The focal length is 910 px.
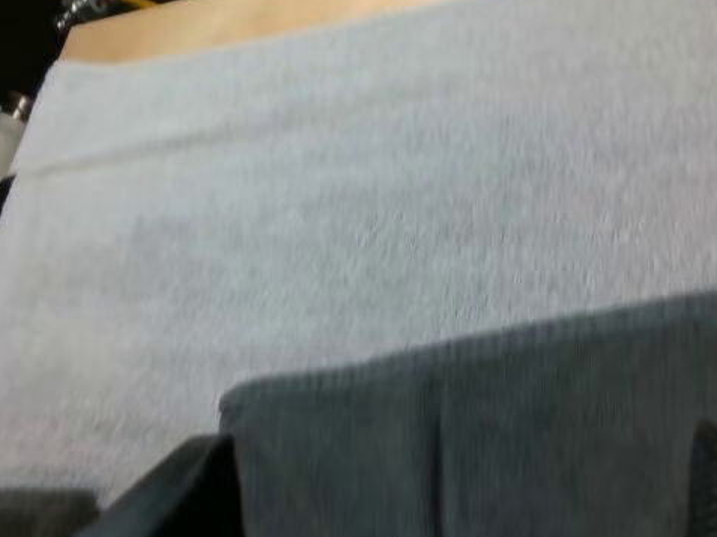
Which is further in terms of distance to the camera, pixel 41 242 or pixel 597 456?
pixel 41 242

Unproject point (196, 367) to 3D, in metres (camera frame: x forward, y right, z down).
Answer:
(0.491, -0.086, 0.053)

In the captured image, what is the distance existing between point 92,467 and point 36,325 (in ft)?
0.360

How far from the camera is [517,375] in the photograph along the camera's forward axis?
39.7cm

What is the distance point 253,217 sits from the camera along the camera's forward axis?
506 millimetres

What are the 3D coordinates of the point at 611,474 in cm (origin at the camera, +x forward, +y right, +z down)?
(35.8, 10.0, 8.2)

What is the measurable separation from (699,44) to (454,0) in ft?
0.496

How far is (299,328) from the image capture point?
46.4cm

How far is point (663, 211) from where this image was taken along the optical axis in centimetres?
39.7

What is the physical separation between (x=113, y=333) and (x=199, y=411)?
0.280 ft

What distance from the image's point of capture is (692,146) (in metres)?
0.398

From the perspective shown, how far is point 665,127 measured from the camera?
41.0cm

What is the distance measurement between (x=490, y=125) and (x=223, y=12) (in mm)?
263

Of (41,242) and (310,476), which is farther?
(41,242)

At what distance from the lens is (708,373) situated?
0.355 meters

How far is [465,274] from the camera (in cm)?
43.3

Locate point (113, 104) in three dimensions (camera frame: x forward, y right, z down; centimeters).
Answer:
(63.2, -16.4, -11.0)

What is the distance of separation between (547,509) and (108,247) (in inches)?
12.58

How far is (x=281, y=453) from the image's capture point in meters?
0.449

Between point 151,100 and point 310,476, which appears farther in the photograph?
point 151,100

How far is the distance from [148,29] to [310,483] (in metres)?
0.402
